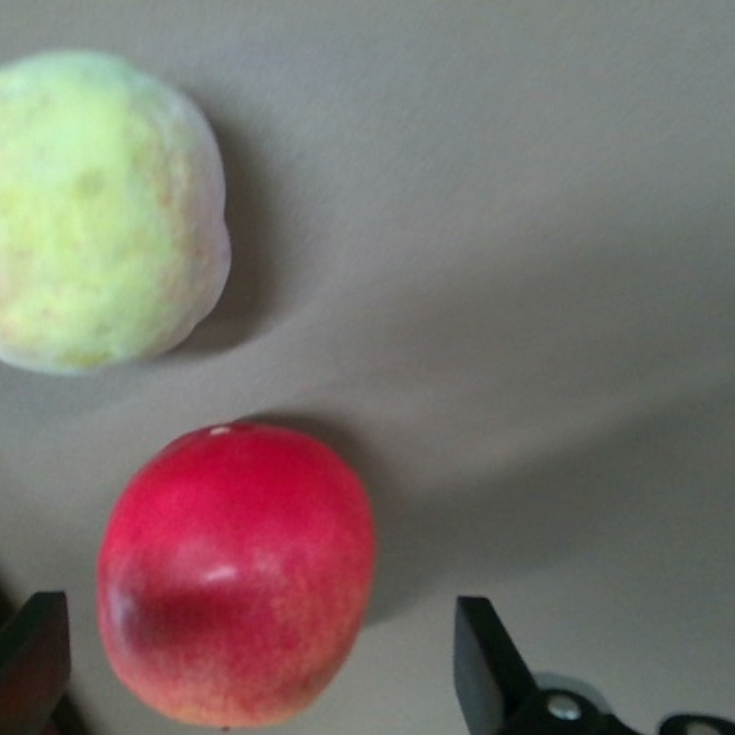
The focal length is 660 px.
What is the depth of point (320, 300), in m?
0.200
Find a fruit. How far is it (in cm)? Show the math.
Location: (236, 564)
Endpoints: (211, 726), (257, 424)
Size in pixels = sqrt((257 - 211)^2 + (726 - 424)^2) = 305 px
Actual size ≈ 7.8 cm
Distance = focal length * actual size / size in pixels = 660 * 7.8 / 305 = 16.9 cm
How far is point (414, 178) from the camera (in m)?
0.191
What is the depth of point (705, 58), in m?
0.175
